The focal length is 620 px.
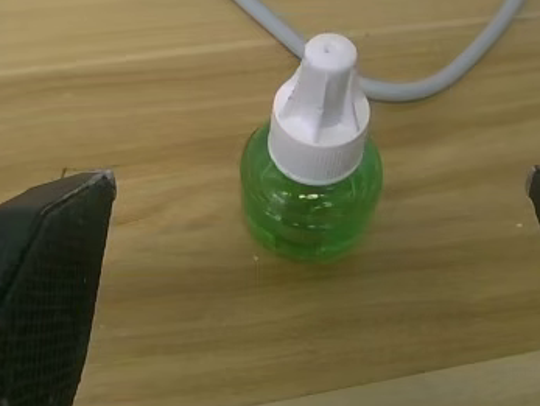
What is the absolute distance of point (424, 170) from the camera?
221mm

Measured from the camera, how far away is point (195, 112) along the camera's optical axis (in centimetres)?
23.7

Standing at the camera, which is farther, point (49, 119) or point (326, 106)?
point (49, 119)

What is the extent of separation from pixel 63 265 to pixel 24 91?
18.8cm

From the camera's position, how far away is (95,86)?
24.5 centimetres

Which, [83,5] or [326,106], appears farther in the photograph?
[83,5]

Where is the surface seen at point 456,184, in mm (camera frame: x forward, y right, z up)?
(218, 66, 7)

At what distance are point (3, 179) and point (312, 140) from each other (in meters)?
0.125

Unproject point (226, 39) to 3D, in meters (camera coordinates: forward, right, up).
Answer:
(0.258, -0.019, 0.070)

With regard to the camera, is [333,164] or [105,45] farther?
[105,45]

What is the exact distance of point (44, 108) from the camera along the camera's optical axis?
239mm

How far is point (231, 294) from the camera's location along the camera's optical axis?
0.196m

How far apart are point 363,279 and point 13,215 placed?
138 millimetres

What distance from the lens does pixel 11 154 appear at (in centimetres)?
22.8

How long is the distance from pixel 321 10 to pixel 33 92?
12.7 cm

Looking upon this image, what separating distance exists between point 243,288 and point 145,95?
0.304 feet

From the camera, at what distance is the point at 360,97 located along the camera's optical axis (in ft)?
0.525

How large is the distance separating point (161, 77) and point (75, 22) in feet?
0.177

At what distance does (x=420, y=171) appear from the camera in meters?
0.221

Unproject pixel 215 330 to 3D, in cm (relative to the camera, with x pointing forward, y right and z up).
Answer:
(19.1, -1.7, -3.8)

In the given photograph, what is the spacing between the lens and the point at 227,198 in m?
0.214
